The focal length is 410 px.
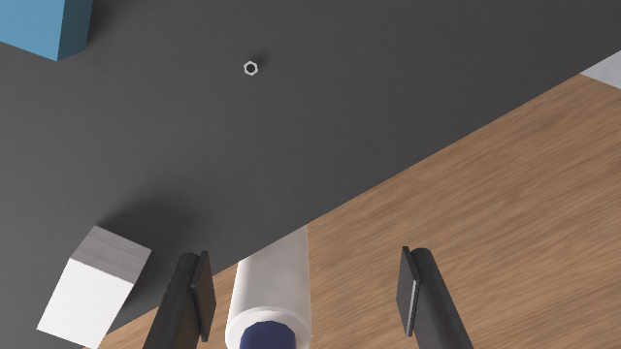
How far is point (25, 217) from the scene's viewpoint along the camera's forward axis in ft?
1.202

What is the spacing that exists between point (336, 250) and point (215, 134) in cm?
43.7

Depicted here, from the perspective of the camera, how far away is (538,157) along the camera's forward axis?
0.616 m

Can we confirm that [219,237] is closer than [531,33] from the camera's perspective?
No

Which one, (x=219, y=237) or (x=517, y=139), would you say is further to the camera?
(x=517, y=139)

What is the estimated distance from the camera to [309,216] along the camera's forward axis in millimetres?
376

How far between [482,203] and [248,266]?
360 mm

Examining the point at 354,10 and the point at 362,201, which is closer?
the point at 354,10

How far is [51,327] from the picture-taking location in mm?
364

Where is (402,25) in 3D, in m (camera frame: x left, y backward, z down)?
(-0.068, -0.302, -0.110)

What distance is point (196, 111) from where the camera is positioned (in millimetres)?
327

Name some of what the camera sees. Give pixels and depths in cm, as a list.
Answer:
- nut (250, 72): 31.0 cm
- cube (46, 26): 25.7 cm
- block (93, 288): 34.5 cm

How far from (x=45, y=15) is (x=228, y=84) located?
0.403ft

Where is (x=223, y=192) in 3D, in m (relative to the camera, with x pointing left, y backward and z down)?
(0.077, -0.361, 0.016)

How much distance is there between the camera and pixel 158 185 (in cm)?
35.6

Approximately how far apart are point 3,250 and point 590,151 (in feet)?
2.320

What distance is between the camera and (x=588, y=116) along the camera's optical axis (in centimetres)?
62.3

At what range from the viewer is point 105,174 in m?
0.349
